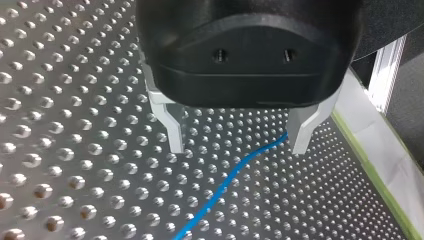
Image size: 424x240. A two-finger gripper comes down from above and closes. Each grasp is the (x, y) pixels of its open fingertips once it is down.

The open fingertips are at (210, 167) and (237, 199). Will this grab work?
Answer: Yes

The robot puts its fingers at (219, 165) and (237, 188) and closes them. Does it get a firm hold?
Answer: Yes

